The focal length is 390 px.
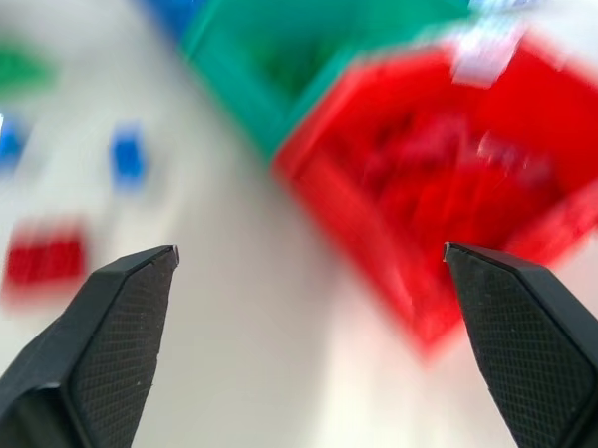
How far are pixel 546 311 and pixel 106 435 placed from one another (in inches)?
2.99

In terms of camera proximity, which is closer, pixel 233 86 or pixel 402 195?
pixel 402 195

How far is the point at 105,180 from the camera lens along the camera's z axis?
0.715 ft

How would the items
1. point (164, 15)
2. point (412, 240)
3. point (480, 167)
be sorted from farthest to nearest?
point (164, 15), point (480, 167), point (412, 240)

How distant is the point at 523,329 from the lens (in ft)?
0.23

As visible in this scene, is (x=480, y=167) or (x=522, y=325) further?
(x=480, y=167)

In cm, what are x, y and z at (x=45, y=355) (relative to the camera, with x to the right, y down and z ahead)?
(-3.8, 2.0, 5.7)

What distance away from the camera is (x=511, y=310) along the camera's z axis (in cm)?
7.5

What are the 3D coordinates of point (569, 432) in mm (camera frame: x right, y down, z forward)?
(42, 32, 61)

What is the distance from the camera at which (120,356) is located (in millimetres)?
68

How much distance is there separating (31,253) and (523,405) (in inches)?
7.61

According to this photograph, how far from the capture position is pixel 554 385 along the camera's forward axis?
0.06 metres

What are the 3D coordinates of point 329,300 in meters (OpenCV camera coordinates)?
(0.015, 0.037, 0.192)

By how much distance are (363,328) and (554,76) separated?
0.18 metres

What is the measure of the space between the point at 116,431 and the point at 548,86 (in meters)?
0.26

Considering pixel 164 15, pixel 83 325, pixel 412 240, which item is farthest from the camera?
pixel 164 15

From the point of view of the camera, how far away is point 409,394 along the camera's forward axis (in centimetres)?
16.8

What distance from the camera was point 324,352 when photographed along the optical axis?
6.92 inches

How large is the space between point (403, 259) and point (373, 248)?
0.052 ft

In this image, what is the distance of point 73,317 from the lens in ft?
0.21

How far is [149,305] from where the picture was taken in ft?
0.27

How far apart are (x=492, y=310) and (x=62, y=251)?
0.585 ft

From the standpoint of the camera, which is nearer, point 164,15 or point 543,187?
point 543,187
